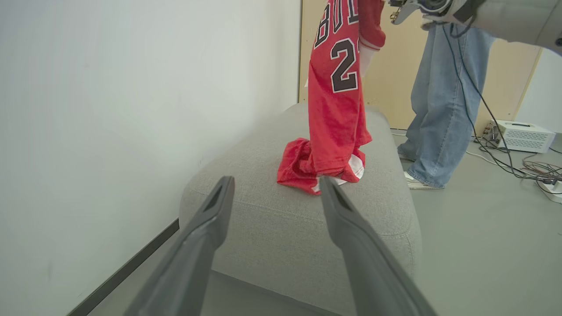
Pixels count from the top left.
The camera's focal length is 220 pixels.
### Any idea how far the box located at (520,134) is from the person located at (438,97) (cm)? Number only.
126.6

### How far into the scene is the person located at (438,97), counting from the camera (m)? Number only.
0.918

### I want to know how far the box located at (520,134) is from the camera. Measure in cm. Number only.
152.2

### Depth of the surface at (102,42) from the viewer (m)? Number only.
0.533

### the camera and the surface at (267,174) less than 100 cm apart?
yes

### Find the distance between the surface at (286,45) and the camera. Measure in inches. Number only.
63.7

